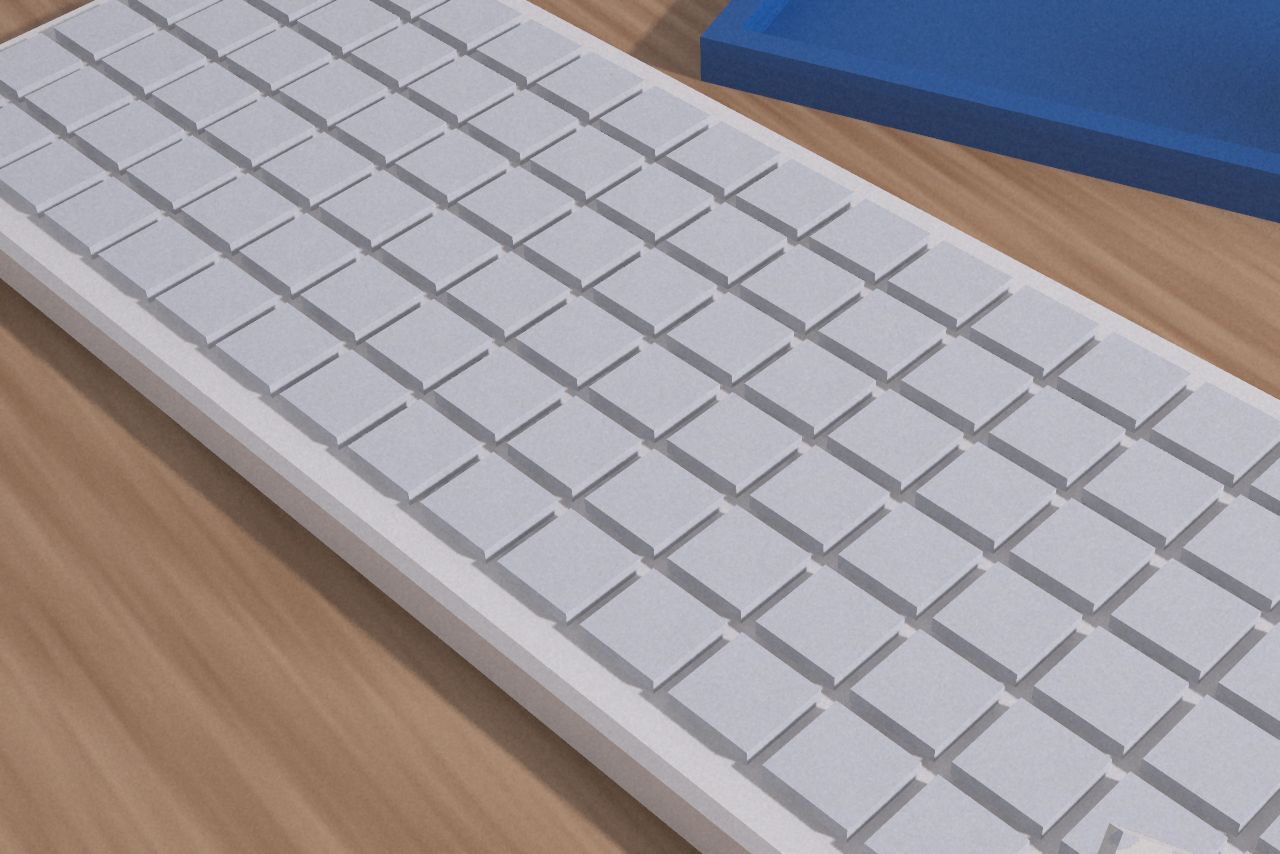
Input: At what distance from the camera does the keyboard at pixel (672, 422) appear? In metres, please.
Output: Around 0.331 metres.
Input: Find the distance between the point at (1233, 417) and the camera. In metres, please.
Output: Around 0.326 metres.
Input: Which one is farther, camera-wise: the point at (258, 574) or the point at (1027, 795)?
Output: The point at (258, 574).
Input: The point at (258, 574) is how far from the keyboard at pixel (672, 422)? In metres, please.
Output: Around 0.075 metres.
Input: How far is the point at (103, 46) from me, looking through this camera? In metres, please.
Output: Around 0.422 metres.
